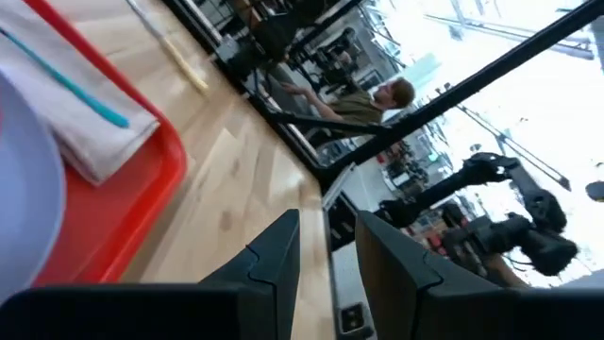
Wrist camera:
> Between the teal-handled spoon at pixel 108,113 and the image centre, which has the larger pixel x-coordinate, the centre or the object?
the centre
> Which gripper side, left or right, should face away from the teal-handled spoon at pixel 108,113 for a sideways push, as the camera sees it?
right
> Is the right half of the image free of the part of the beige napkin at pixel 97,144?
yes
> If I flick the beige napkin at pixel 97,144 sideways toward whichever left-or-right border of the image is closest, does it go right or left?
left
